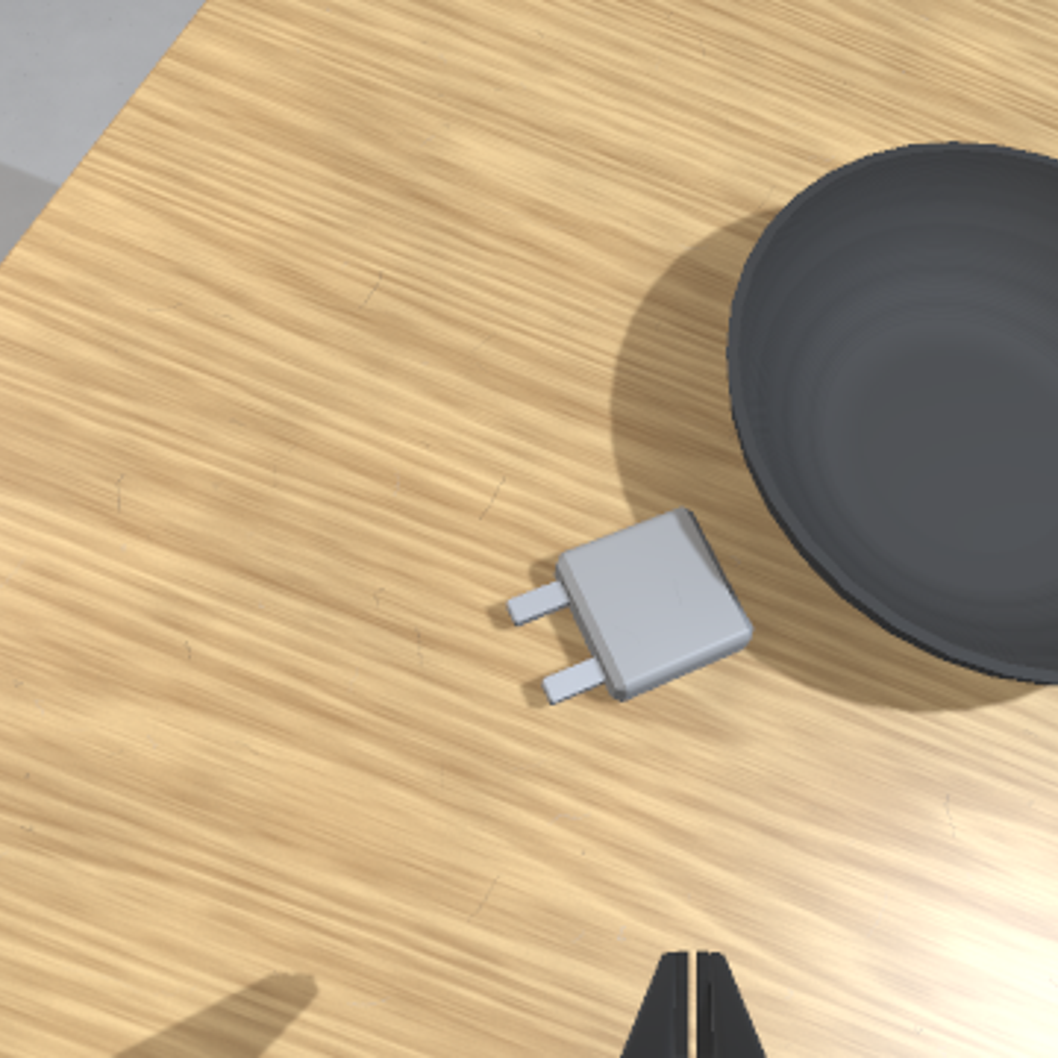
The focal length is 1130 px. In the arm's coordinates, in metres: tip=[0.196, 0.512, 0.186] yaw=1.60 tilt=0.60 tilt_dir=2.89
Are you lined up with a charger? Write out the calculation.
Charger: pixel (642, 606)
Going straight down, the gripper lands at: (609, 983)
Offset right in the picture ≈ 0.005 m
Offset up in the picture ≈ 0.087 m
Picture right, in the arm's axes = (cos(yaw), sin(yaw)) = (cos(1.60), sin(1.60)) = (-0.029, 1.000)
Picture up, in the arm's axes = (-sin(yaw), cos(yaw)) = (-1.000, -0.029)
Move = offset right × picture right + offset up × picture up = 0.005 × (-0.029, 1.000) + 0.087 × (-1.000, -0.029) = (-0.087, 0.002) m
Goal = tip + move = (0.196, 0.512) + (-0.087, 0.002) = (0.109, 0.514) m
Distance to move = √((-0.087)² + 0.002²) = 0.087 m
Lined up (within 0.02 m)? 0.087 ≥ 0.02, so no
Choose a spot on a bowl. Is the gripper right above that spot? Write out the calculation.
Bowl: pixel (1018, 415)
Going straight down, the gripper lands at: (609, 983)
Offset right in the picture ≈ 0.118 m
Offset up in the picture ≈ 0.159 m
Picture right, in the arm's axes = (cos(yaw), sin(yaw)) = (cos(1.60), sin(1.60)) = (-0.029, 1.000)
Picture up, in the arm's axes = (-sin(yaw), cos(yaw)) = (-1.000, -0.029)
Move = offset right × picture right + offset up × picture up = 0.118 × (-0.029, 1.000) + 0.159 × (-1.000, -0.029) = (-0.162, 0.113) m
Goal = tip + move = (0.196, 0.512) + (-0.162, 0.113) = (0.034, 0.625) m
Distance to move = √((-0.162)² + 0.113²) = 0.198 m
Lined up (within 0.02 m)? 0.198 ≥ 0.02, so no
